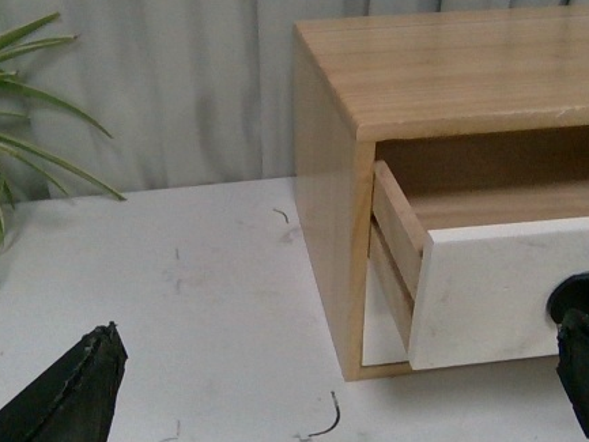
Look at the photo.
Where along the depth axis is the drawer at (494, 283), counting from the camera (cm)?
24.3 cm
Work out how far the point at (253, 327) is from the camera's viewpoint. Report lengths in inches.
18.3 in
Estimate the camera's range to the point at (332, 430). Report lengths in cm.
37.8 cm
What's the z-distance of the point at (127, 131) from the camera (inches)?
24.2 in
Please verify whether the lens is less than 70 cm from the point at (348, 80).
yes
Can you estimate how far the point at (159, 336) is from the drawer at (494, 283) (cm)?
30.2 cm
